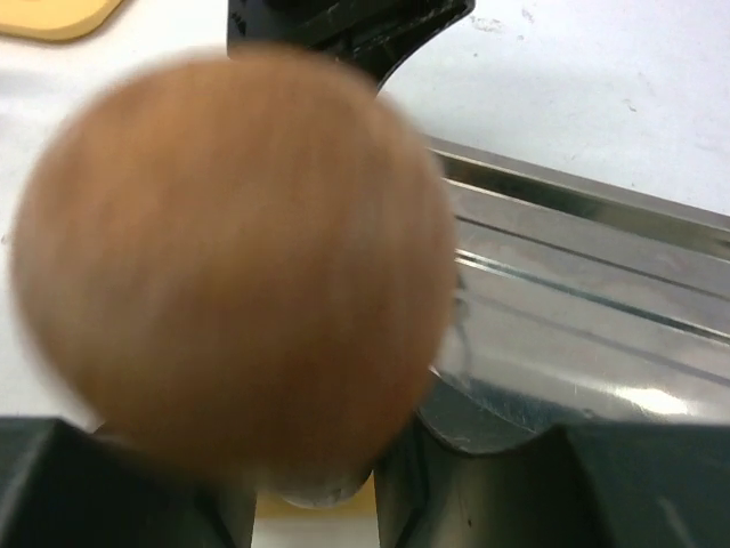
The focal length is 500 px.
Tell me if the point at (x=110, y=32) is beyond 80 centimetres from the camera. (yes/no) no
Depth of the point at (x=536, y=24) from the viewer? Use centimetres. Looks like 35.8 centimetres.
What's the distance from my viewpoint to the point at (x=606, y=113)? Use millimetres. I'd say 311 millimetres.
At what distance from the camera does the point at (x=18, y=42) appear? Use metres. Roughly 0.332 metres.
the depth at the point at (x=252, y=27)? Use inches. The depth is 7.6 inches.
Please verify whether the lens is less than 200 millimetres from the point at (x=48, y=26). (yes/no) no
